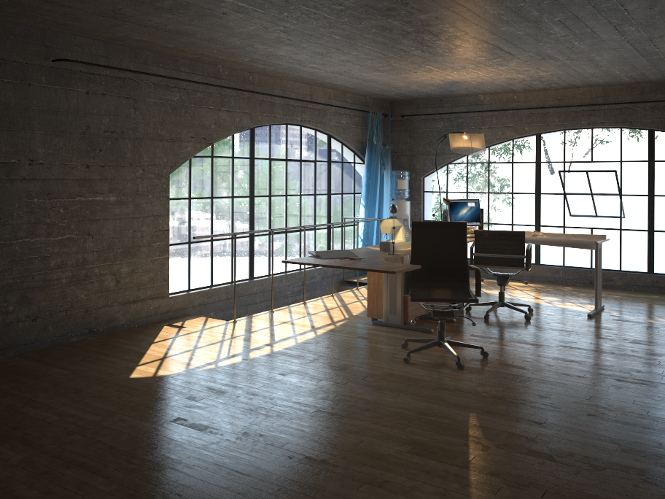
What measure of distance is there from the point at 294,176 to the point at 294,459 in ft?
121

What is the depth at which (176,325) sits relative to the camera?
5.99 m

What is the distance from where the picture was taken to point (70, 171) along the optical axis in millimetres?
5220

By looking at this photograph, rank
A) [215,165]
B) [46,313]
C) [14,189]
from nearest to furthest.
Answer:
[14,189] → [46,313] → [215,165]

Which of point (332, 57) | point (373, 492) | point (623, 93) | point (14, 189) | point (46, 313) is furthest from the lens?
point (623, 93)

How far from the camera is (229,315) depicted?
6946 millimetres

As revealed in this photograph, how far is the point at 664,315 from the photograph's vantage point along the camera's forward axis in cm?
654

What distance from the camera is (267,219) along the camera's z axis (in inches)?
1427

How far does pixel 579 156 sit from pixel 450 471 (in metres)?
20.4

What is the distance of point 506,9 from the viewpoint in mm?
4266

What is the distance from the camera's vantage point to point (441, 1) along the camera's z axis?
4089mm

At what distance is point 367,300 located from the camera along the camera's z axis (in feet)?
20.1

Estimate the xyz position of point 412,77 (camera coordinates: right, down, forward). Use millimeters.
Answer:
(921, -1972, 7251)

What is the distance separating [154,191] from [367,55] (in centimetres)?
237

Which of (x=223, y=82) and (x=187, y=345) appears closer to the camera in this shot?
(x=187, y=345)

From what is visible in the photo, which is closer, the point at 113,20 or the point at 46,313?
the point at 113,20

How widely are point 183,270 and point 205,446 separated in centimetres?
1974

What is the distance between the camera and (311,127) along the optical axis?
7998 millimetres

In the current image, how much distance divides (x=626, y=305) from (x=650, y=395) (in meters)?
3.14

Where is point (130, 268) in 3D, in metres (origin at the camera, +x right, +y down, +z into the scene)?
(-1.81, 0.16, 5.82)

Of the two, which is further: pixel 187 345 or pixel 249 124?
pixel 249 124

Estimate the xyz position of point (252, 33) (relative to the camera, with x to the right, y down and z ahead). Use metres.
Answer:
(-0.65, -1.74, 5.05)

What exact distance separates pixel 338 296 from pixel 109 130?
322cm
